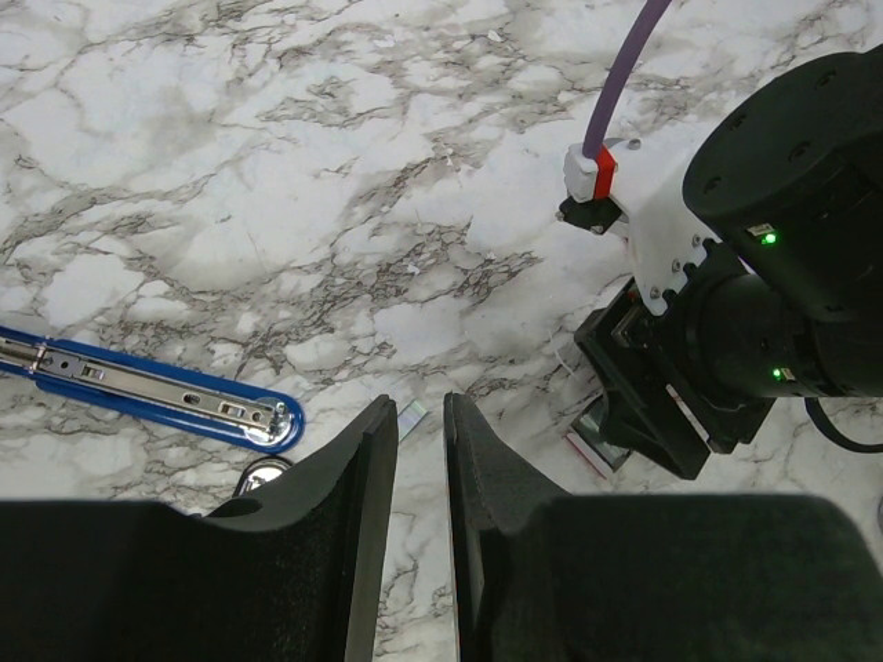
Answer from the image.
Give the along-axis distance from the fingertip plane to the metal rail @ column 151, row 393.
Measured along the approach axis, the fingertips are short of the metal rail @ column 151, row 393 by 8.7 centimetres.
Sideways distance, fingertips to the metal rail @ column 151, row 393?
The side-to-side move that centers the gripper on the metal rail @ column 151, row 393 is 15.6 centimetres to the left.
